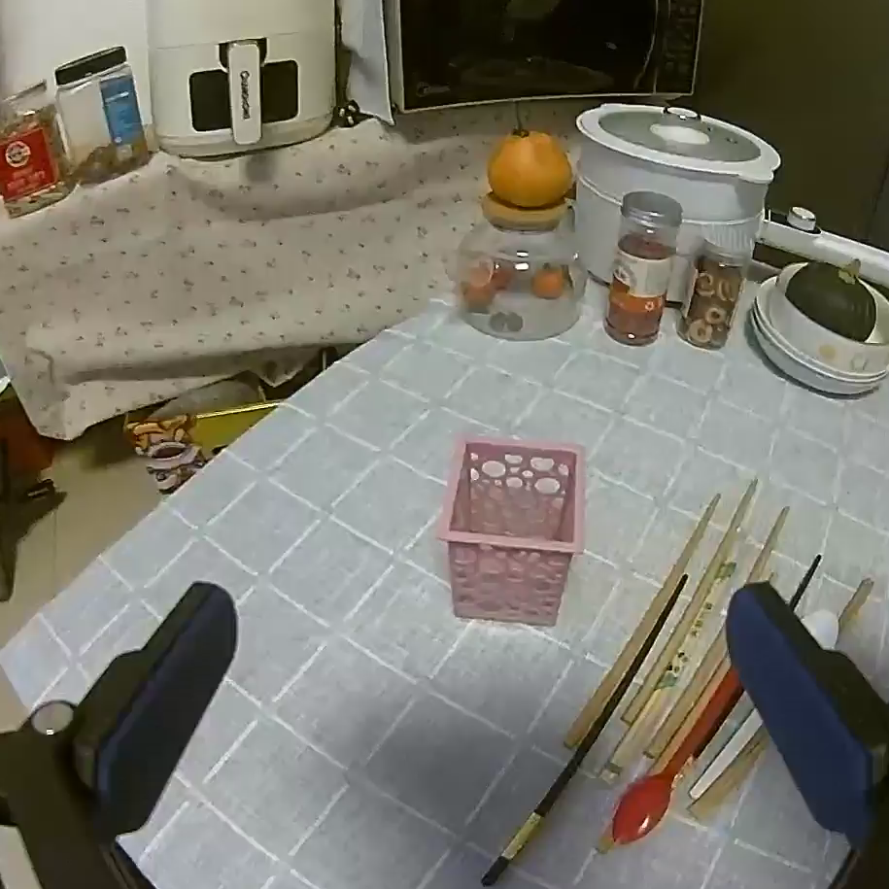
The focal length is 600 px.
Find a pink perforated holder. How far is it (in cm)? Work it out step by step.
Position in the image: (513, 518)
Endpoints: (505, 620), (517, 441)
Apparent span = √((517 − 505)² + (620 − 441)²) = 179 px
True span ≈ 11.6 cm
Depth = focal length × true span ÷ apparent span = 600 × 11.6 ÷ 179 = 38.9 cm
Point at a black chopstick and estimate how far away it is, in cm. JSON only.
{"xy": [562, 781], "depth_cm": 29.8}
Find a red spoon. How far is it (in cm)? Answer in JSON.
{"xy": [648, 799], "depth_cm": 27.2}
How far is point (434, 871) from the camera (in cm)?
26.0
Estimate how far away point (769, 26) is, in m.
0.729
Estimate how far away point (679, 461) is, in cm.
48.2
